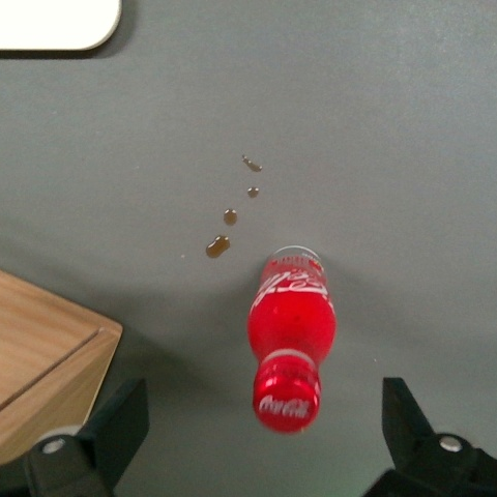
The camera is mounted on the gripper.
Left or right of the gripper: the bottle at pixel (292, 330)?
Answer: right
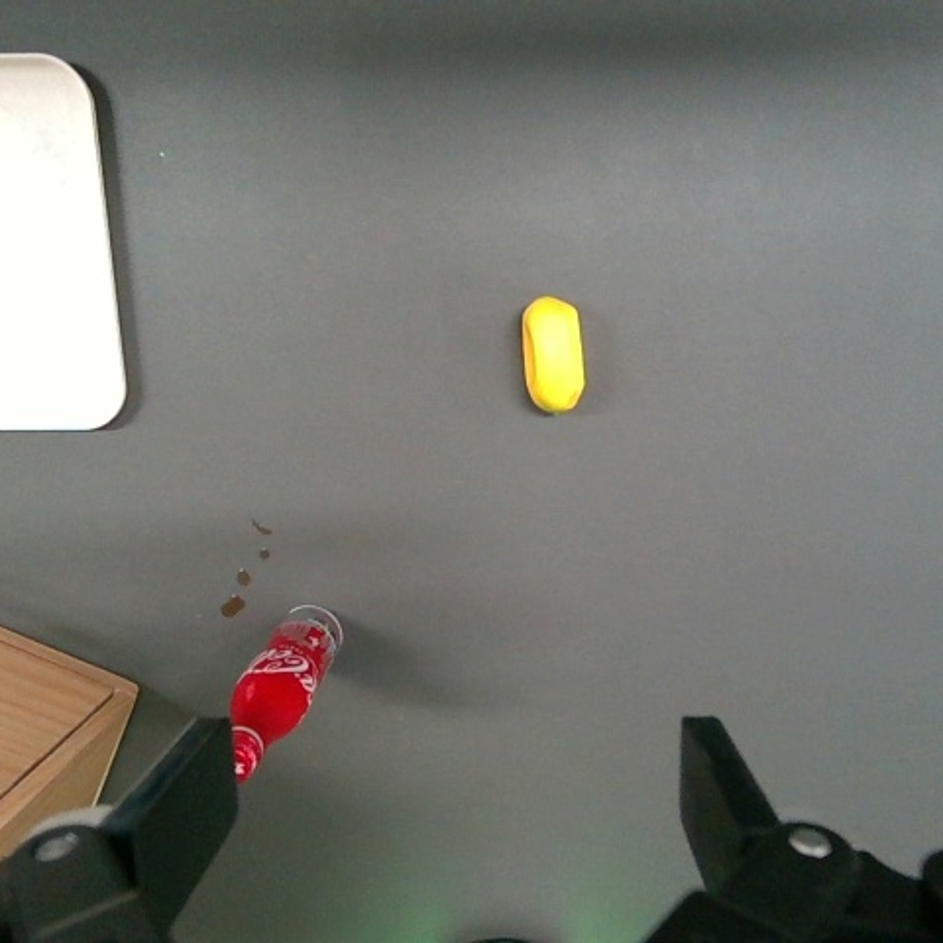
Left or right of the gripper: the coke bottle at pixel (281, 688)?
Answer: left
